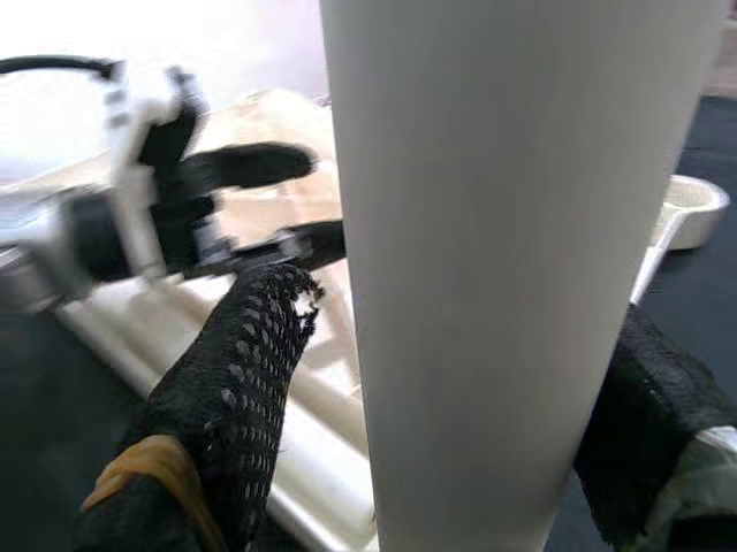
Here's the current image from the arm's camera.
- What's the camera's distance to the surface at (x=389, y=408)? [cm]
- 6.5 centimeters
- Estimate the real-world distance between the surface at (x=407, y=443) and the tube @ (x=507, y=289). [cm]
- 2.8 centimeters
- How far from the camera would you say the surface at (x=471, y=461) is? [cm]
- 6.2 centimeters
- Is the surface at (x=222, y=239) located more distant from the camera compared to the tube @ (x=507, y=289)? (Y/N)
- Y
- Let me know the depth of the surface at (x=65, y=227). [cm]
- 20.9 centimeters
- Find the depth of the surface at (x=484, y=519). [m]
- 0.068 meters
